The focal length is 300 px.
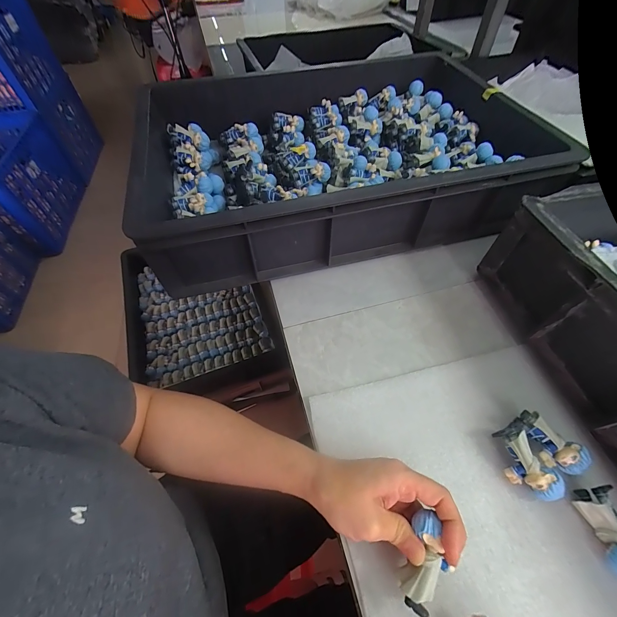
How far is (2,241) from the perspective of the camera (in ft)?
4.425

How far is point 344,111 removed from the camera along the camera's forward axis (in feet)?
1.879

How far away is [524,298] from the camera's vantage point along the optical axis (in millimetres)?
359

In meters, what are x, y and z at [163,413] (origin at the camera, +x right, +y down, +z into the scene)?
(-0.140, 0.101, 0.284)

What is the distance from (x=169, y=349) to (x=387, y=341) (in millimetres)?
724

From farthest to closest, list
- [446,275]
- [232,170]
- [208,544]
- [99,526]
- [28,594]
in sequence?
1. [232,170]
2. [446,275]
3. [208,544]
4. [99,526]
5. [28,594]

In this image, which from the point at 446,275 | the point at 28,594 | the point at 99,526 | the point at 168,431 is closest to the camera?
the point at 28,594

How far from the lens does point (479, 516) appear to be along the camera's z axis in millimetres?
263

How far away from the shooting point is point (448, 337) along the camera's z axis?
0.368 metres

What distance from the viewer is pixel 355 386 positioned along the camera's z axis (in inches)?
13.00

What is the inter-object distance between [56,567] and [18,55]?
8.038ft

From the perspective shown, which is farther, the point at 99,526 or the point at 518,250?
the point at 518,250

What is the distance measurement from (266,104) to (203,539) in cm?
73.1

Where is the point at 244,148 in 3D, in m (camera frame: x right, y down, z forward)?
(-0.106, -0.265, 0.491)

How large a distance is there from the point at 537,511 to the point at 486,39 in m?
0.895

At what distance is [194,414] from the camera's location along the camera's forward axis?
11.37 inches

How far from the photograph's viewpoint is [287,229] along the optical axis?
0.361 m

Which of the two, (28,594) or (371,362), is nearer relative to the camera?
(28,594)

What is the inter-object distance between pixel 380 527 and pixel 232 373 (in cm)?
67.6

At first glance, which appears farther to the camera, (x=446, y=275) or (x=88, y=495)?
(x=446, y=275)

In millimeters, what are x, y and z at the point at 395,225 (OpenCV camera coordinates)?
(119, -114, 403)

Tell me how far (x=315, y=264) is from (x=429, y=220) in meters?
0.169

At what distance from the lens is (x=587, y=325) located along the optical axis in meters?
0.294
